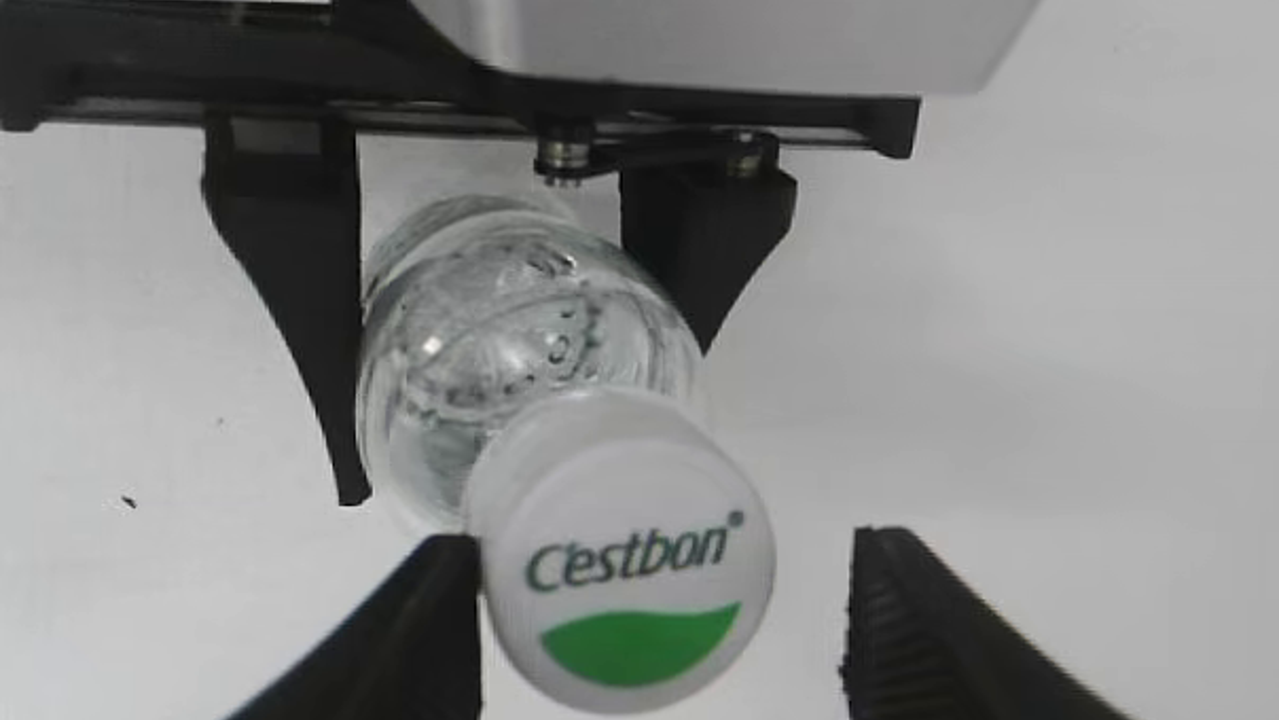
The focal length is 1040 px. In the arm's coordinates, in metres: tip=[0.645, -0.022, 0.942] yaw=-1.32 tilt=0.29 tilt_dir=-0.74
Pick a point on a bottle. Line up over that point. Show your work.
Bottle: at (511, 375)
Where the gripper would land: (673, 609)
Error right in the picture ≈ -0.013 m
Error up in the picture ≈ 0.019 m
Picture right, in the arm's axes = (cos(yaw), sin(yaw)) = (cos(-1.32), sin(-1.32)) = (0.248, -0.969)
Picture up, in the arm's axes = (-sin(yaw), cos(yaw)) = (0.969, 0.248)
Move = error right × picture right + error up × picture up = -0.013 × (0.248, -0.969) + 0.019 × (0.969, 0.248) = (0.015, 0.017) m
Target = tip + move = (0.645, -0.022) + (0.015, 0.017) = (0.660, -0.005) m
Length of the move = √(0.015² + 0.017²) = 0.023 m
Lined up already (within 0.02 m)? 0.023 ≥ 0.02, so no
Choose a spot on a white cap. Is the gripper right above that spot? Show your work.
White cap: at (627, 551)
Where the gripper would land: (673, 609)
Error right in the picture ≈ -0.009 m
Error up in the picture ≈ 0.015 m
Picture right, in the arm's axes = (cos(yaw), sin(yaw)) = (cos(-1.32), sin(-1.32)) = (0.248, -0.969)
Picture up, in the arm's axes = (-sin(yaw), cos(yaw)) = (0.969, 0.248)
Move = error right × picture right + error up × picture up = -0.009 × (0.248, -0.969) + 0.015 × (0.969, 0.248) = (0.012, 0.012) m
Target = tip + move = (0.645, -0.022) + (0.012, 0.012) = (0.657, -0.010) m
Length of the move = √(0.012² + 0.012²) = 0.017 m
Lined up (within 0.02 m)? 0.017 < 0.02, so yes
